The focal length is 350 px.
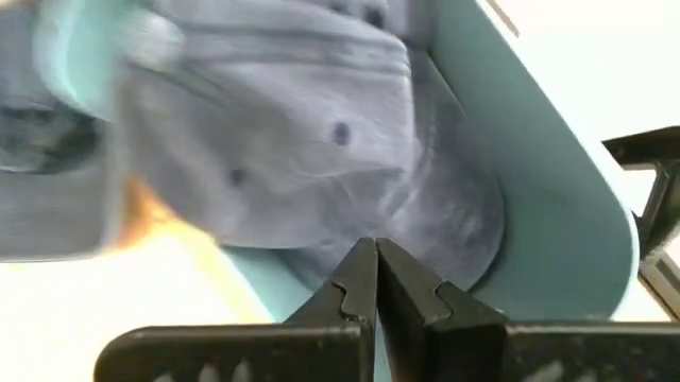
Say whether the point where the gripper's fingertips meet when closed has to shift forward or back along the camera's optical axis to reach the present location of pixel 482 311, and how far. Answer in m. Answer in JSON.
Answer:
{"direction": "back", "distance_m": 0.048}

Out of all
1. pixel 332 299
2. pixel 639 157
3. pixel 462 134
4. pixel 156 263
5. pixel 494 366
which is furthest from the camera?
pixel 156 263

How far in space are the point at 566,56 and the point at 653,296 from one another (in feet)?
0.639

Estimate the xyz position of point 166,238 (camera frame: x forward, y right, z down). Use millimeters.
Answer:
(279, -147, 38)

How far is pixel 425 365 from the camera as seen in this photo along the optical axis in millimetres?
60

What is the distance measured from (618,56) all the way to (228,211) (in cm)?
30.7

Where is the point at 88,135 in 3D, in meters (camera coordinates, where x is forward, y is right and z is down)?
(0.264, -0.200, -0.044)

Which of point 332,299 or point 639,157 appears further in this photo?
point 639,157

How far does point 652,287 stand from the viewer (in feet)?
0.843

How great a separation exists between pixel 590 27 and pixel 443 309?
30.7cm

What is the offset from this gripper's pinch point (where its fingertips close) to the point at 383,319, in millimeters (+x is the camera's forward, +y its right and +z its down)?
(-21, -1, 15)

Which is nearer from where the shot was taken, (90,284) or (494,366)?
(494,366)

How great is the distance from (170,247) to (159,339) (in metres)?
0.276

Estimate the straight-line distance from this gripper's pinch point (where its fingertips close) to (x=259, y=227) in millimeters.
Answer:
91

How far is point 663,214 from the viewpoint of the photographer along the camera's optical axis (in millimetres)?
223

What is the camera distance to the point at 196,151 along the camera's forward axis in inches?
6.45

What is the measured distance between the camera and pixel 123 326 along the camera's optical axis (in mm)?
281

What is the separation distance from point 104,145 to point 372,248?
0.266m

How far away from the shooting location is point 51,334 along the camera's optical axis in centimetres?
28.4

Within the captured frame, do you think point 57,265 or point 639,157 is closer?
point 639,157

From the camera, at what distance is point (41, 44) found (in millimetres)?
263

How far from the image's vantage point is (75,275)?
0.283 m

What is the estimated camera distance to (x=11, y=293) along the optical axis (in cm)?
28.5

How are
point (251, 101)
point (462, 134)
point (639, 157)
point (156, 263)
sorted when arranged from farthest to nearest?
point (156, 263) → point (639, 157) → point (462, 134) → point (251, 101)

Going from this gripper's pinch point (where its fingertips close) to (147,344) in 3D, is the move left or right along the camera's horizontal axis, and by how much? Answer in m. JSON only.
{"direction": "left", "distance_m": 0.031}

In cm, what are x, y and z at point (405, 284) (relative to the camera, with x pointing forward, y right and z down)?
(7.2, 1.2, 1.9)
